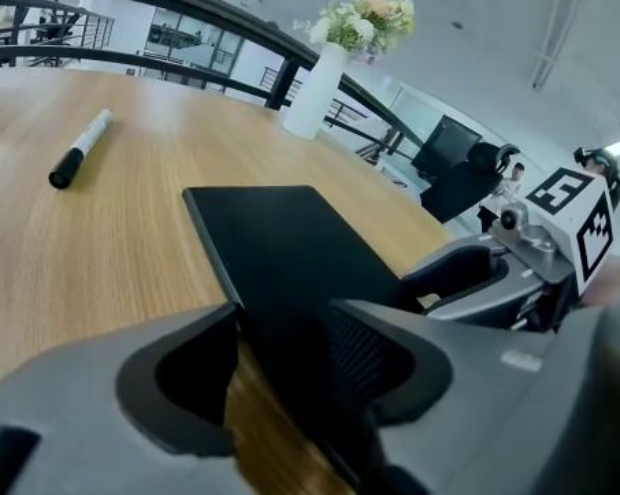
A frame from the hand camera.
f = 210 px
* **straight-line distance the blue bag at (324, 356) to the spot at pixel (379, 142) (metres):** no blue bag in view
